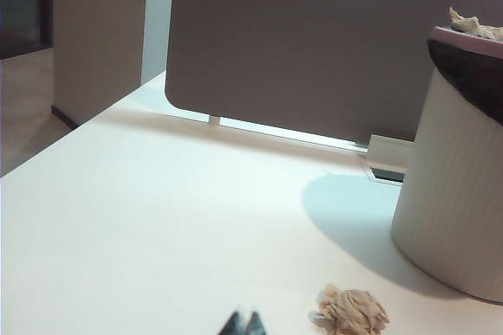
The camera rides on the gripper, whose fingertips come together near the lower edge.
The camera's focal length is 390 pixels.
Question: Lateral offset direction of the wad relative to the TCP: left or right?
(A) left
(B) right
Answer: (B)

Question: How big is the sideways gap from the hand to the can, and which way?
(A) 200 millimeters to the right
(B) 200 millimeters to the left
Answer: (A)

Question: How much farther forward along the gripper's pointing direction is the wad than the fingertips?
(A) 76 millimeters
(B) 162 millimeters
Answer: (B)

